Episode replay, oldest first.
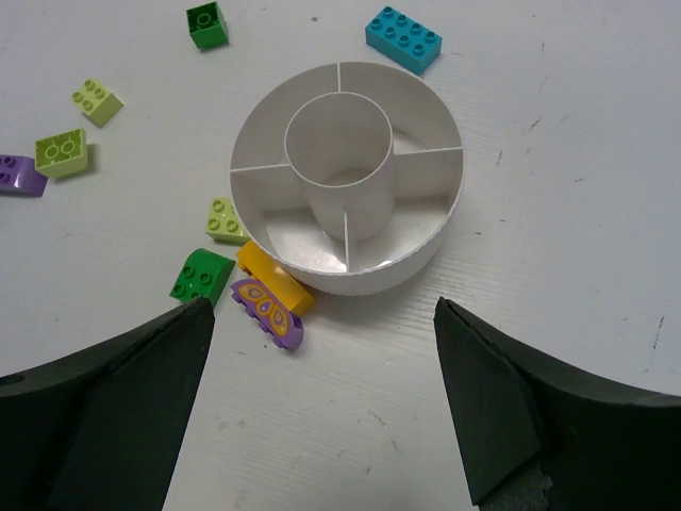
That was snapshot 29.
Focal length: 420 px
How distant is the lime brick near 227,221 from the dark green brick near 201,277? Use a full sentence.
Going straight from the dark green brick near 201,277 to the lime brick near 227,221 covers 49 millimeters.
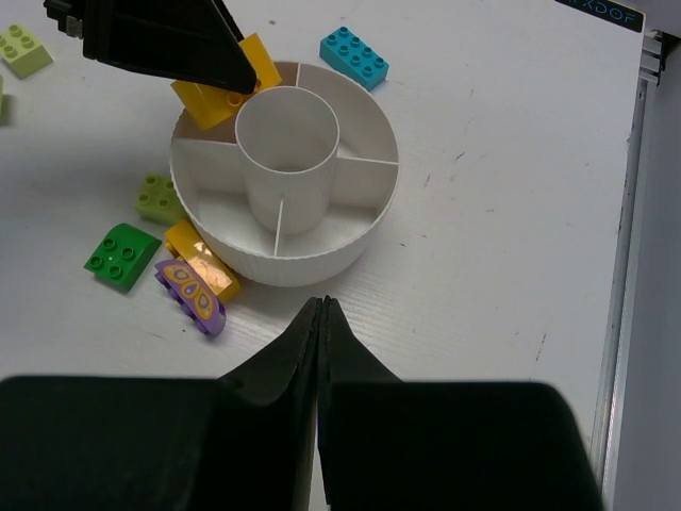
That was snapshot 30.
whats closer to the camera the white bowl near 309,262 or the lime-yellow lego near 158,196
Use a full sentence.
Comparing the white bowl near 309,262 with the lime-yellow lego near 158,196, the nearer to the camera is the white bowl.
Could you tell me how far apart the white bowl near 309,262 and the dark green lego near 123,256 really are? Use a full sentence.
The dark green lego near 123,256 lies at a distance from the white bowl near 309,262 of about 152 millimeters.
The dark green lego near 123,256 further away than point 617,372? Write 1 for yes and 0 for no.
0
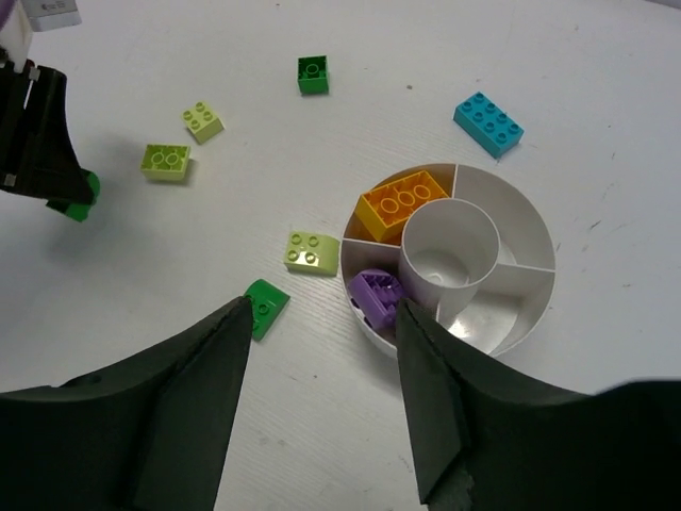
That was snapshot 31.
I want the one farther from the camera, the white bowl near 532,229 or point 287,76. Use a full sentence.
Between the white bowl near 532,229 and point 287,76, the one lying at greater depth is point 287,76.
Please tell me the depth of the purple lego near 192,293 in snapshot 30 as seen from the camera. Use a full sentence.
The purple lego near 192,293 in snapshot 30 appears at a camera distance of 296 millimeters.
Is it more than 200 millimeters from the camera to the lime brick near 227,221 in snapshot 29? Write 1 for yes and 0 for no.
1
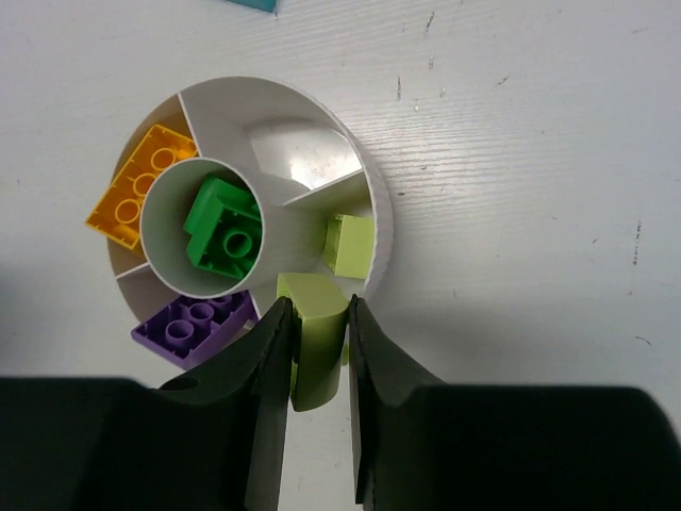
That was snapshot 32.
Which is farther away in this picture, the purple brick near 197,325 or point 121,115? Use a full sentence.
Given the purple brick near 197,325 and point 121,115, the farther one from the lens is point 121,115.
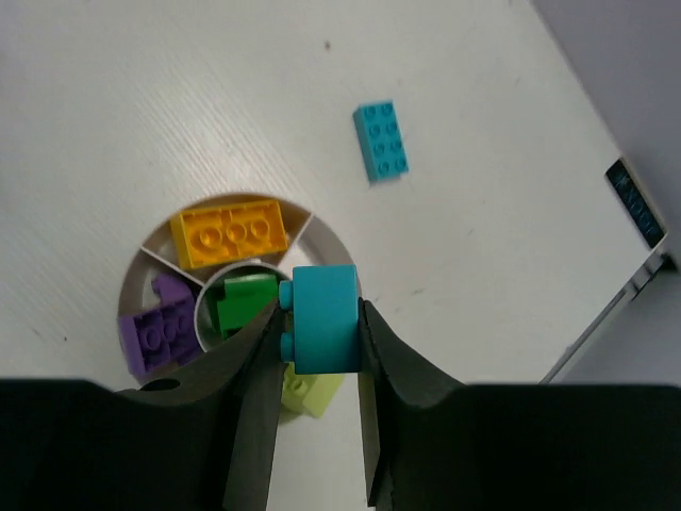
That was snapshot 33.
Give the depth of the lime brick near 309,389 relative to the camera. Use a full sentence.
In this image, the depth of the lime brick near 309,389 is roughly 249 millimeters.
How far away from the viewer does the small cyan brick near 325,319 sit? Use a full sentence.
The distance between the lens and the small cyan brick near 325,319 is 125 millimeters.
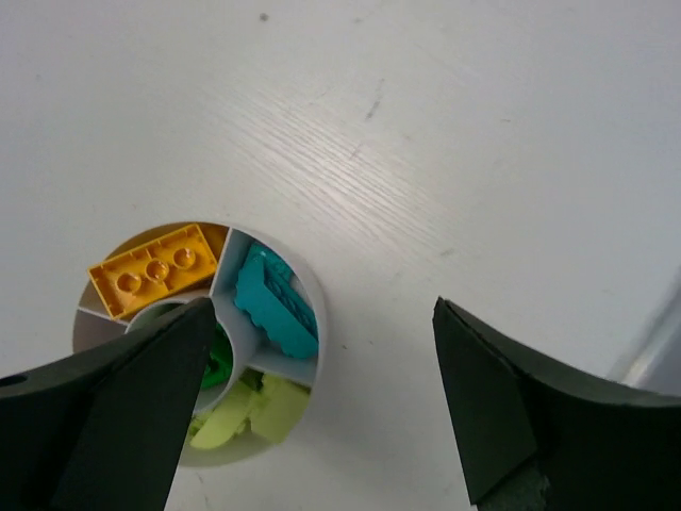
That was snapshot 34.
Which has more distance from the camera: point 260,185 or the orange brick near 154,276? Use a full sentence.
Looking at the orange brick near 154,276 and point 260,185, the one further back is point 260,185.
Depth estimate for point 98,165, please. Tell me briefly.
Along the camera's viewing axis, point 98,165 is 333 millimeters out.
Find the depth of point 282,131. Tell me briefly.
Along the camera's viewing axis, point 282,131 is 328 millimeters out.
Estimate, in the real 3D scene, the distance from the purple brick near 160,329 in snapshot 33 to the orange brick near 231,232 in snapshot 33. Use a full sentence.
In the real scene, the purple brick near 160,329 in snapshot 33 and the orange brick near 231,232 in snapshot 33 are separated by 69 millimeters, point to point.
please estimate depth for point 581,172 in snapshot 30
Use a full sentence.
From the lens, point 581,172 in snapshot 30 is about 407 millimeters away.
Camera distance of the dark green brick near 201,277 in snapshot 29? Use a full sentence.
The distance between the lens and the dark green brick near 201,277 in snapshot 29 is 329 millimeters.
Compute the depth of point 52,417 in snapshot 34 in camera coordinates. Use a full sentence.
Along the camera's viewing axis, point 52,417 in snapshot 34 is 67 millimeters out.
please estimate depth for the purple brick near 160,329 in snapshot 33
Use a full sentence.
The purple brick near 160,329 in snapshot 33 appears at a camera distance of 238 millimeters.
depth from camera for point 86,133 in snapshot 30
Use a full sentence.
The range from the camera to point 86,133 in snapshot 30 is 361 millimeters.
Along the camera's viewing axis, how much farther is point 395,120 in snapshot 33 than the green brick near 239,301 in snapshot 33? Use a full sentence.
The range offset of point 395,120 in snapshot 33 beyond the green brick near 239,301 in snapshot 33 is 120 millimeters.
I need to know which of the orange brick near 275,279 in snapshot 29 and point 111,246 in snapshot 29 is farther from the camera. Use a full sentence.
Of the orange brick near 275,279 in snapshot 29 and point 111,246 in snapshot 29, the camera is farther from point 111,246 in snapshot 29.
